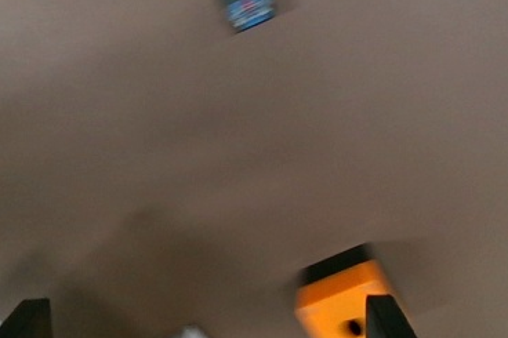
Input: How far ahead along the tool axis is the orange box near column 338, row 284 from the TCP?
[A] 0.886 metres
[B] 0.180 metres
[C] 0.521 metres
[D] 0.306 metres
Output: [D]
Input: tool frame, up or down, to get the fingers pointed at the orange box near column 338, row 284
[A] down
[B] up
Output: [A]
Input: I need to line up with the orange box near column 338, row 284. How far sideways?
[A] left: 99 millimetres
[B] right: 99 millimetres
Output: [B]
